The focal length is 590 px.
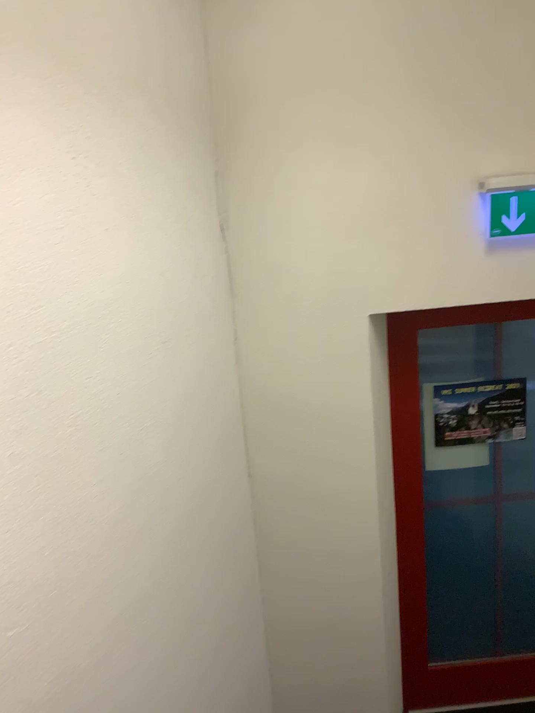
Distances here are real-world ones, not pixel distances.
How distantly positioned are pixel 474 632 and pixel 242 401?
187 centimetres

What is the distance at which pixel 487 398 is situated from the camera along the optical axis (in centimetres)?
268

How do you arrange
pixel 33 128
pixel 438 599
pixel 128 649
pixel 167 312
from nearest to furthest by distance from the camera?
pixel 33 128
pixel 128 649
pixel 167 312
pixel 438 599

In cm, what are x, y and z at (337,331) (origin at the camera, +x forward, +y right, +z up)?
(224, 26, 9)

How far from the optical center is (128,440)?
161 cm

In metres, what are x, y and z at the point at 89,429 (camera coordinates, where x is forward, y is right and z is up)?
(1.45, -0.44, -0.18)

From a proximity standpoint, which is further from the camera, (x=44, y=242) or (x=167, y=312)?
(x=167, y=312)

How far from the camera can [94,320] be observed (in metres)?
1.48

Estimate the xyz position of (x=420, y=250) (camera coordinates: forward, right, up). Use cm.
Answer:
(219, 57, 39)

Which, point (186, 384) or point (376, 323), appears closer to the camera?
point (186, 384)

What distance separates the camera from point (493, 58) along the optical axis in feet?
6.74

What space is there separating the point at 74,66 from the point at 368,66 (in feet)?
3.54

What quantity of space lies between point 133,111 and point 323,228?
0.81 m

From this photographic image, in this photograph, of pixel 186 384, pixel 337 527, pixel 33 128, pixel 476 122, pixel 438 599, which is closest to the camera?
pixel 33 128

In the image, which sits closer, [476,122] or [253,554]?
[476,122]

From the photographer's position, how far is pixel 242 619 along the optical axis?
2343 millimetres

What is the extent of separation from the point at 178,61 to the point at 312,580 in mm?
2013

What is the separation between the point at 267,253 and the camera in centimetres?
217

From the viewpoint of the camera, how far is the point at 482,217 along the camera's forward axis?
2.15m

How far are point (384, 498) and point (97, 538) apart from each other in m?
1.59

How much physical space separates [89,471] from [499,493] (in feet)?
6.88

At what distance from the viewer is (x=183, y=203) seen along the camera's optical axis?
1915 mm

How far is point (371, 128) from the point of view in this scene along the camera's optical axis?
6.86 feet
